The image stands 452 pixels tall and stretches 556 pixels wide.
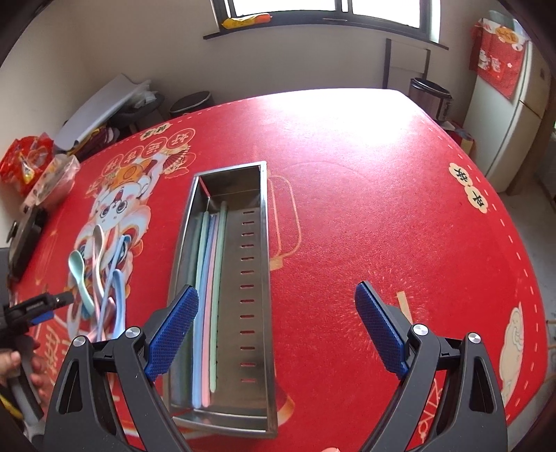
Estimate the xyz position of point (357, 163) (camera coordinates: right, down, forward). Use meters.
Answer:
(0.124, -0.101, 0.294)

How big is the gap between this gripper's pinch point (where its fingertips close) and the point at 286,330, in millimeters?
80

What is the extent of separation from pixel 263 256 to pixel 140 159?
0.41 metres

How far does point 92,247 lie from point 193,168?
0.774 feet

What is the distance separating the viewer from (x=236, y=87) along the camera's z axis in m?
1.02

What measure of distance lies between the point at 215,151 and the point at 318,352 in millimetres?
346

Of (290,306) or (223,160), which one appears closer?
(290,306)

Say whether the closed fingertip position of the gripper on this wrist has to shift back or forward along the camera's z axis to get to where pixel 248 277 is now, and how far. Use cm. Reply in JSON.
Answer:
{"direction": "forward", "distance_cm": 8.9}

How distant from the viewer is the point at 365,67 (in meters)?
0.93

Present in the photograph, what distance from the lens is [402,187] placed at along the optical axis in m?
0.26

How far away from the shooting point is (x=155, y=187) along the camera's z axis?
0.33 m

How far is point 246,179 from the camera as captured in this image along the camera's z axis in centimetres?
27.1

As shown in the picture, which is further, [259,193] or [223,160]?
[223,160]

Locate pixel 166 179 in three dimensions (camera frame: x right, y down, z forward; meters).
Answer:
(-0.188, -0.090, 0.337)

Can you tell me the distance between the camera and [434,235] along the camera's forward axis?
0.696 feet

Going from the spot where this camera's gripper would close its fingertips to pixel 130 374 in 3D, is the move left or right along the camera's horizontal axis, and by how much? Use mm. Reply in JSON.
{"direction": "left", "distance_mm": 48}

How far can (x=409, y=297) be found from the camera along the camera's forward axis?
0.593 ft

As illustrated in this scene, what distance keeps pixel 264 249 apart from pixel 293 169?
6.19 inches

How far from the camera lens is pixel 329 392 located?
0.480 ft

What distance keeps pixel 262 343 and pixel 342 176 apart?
23.3 cm

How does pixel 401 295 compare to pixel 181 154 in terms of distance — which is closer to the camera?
pixel 401 295

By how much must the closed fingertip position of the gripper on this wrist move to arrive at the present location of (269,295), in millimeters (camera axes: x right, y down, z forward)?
(-5, 15, 37)

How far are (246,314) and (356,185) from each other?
0.692ft

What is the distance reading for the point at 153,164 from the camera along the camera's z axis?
0.38 meters

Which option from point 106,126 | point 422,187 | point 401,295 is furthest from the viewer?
point 106,126

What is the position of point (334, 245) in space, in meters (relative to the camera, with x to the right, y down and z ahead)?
(0.066, 0.016, 0.227)

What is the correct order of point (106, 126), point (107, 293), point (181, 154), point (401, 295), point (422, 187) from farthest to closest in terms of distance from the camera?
point (106, 126)
point (181, 154)
point (422, 187)
point (107, 293)
point (401, 295)
